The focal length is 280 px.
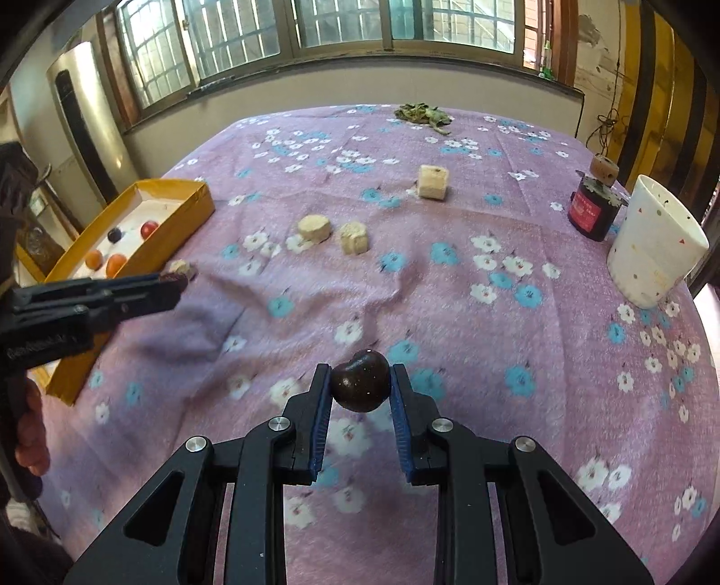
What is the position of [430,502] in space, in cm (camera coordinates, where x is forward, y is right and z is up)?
(11.6, 3.9, -10.9)

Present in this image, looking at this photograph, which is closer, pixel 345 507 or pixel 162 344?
pixel 345 507

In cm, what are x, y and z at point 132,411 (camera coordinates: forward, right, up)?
(15.4, -18.0, -8.9)

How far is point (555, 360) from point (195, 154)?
69.2 centimetres

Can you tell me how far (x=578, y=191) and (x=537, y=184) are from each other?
0.253ft

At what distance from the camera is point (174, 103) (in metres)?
1.044

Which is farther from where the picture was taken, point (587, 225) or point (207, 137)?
point (207, 137)

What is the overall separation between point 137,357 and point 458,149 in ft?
1.555

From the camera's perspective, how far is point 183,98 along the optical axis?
3.409 ft

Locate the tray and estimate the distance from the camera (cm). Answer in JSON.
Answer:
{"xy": [198, 205], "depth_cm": 27.7}

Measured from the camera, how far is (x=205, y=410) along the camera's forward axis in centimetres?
15.5

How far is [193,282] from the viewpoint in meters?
0.232

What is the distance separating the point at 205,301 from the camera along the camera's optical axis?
8.46 inches

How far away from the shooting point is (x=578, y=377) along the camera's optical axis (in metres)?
0.142

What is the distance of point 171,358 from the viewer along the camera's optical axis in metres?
0.181

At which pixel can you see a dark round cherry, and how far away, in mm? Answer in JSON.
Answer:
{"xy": [360, 380], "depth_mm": 110}

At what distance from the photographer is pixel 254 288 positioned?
0.702ft

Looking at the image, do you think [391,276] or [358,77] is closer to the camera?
[391,276]

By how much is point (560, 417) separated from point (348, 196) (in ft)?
0.911
